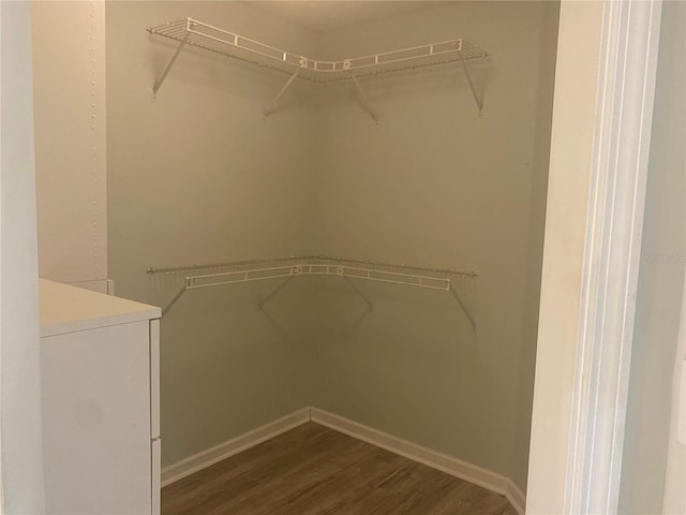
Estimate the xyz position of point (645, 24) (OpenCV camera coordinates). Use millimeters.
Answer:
(355, -273, 617)

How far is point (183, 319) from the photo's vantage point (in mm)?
2738

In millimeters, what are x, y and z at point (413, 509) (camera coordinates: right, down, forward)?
(342, 1225, 2562)

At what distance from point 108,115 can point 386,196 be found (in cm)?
153

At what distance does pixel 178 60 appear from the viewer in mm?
2574

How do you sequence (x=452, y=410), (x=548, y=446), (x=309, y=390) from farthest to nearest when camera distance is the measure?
(x=309, y=390), (x=452, y=410), (x=548, y=446)

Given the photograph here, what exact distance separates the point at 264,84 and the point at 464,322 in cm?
175

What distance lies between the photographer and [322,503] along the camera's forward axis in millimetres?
2596

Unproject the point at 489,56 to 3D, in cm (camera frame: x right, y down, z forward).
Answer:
(74, -101, 264)

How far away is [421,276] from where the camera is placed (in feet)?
9.69

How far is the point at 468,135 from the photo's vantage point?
108 inches

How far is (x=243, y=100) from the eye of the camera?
2.92m

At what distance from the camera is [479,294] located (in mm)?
2760

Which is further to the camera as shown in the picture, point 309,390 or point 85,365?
point 309,390

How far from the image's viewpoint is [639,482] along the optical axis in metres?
0.68

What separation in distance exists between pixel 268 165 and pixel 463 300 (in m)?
1.37

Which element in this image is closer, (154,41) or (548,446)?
(548,446)

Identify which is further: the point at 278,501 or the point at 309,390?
the point at 309,390

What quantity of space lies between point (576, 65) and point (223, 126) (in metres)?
2.40

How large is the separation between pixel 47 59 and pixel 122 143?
1.48 feet

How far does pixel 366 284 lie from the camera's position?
10.6ft

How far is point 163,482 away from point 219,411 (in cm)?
45

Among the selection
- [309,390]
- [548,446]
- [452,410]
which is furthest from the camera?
[309,390]
